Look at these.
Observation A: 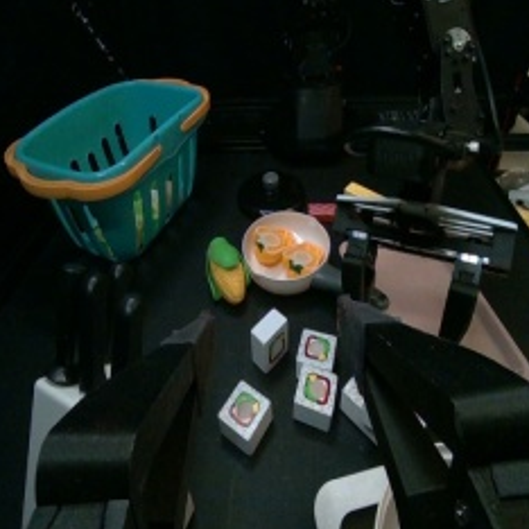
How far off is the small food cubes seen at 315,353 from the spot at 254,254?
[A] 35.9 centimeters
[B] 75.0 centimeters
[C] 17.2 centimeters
C
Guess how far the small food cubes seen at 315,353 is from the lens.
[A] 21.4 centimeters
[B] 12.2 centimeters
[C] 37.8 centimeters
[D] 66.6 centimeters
C
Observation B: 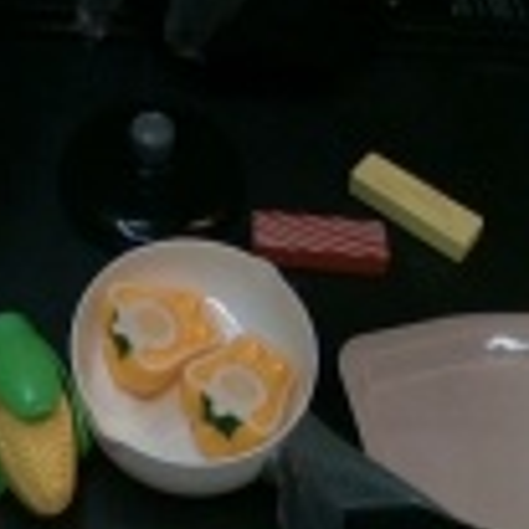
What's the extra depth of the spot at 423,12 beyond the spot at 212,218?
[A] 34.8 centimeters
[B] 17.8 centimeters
B
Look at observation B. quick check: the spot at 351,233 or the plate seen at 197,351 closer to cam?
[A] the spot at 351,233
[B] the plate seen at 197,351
B
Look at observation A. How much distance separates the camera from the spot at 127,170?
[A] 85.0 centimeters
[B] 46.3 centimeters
B
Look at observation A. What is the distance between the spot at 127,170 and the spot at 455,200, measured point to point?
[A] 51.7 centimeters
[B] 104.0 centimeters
A
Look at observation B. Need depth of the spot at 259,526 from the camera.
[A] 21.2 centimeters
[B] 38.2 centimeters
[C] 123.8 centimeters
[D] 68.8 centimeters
B
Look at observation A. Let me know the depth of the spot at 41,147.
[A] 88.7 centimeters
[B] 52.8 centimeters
B
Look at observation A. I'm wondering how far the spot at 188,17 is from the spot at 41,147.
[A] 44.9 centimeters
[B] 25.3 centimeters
A
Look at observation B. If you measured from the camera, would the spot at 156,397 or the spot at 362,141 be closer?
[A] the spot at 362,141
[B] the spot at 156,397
B
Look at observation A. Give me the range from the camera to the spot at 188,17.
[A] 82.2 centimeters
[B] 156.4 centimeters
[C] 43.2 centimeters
A
